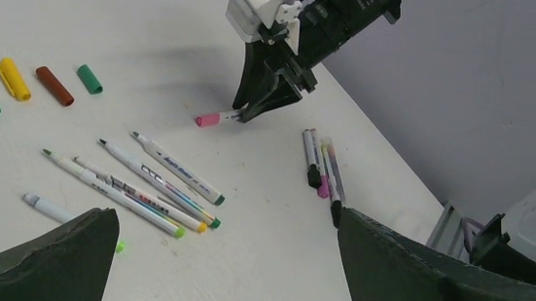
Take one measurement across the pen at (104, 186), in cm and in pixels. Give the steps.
Actual size ~ 13.4 cm
Opposite edges: (44, 150), (182, 235)
Size in pixels = sqrt((182 - 44)**2 + (235 - 150)**2) = 162 px
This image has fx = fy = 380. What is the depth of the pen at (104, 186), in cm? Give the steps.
Depth = focal length * actual size / size in pixels = 380 * 13.4 / 162 = 31.4 cm
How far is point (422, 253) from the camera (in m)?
0.096
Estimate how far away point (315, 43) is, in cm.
39.9
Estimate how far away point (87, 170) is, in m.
0.317
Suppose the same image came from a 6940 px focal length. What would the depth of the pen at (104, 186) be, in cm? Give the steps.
Depth = focal length * actual size / size in pixels = 6940 * 13.4 / 162 = 574.0 cm
